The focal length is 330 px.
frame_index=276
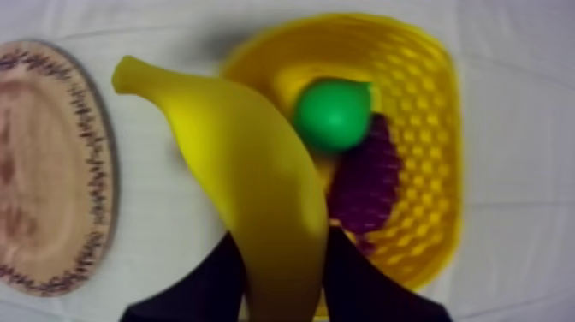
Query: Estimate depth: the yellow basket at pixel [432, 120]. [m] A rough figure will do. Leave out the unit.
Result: 0.26
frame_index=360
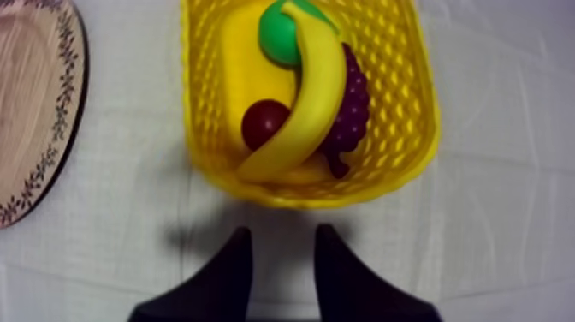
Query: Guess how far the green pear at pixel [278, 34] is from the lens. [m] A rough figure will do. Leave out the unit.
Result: 0.27
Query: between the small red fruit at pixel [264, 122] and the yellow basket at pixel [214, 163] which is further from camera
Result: small red fruit
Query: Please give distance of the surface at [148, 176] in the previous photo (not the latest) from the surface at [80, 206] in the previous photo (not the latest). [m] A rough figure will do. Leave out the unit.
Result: 0.09
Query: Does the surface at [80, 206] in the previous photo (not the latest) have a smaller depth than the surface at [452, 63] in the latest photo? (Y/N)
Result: Y
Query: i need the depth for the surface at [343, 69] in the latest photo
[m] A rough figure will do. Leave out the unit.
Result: 0.24
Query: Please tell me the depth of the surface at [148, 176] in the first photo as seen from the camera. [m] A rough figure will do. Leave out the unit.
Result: 0.31
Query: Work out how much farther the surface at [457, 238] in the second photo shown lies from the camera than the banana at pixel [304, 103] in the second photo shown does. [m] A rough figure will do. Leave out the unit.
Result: 0.10
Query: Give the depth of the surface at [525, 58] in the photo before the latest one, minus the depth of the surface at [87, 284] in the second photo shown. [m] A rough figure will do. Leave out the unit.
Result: 0.07
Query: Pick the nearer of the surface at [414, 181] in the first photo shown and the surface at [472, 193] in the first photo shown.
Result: surface at [414, 181] in the first photo shown
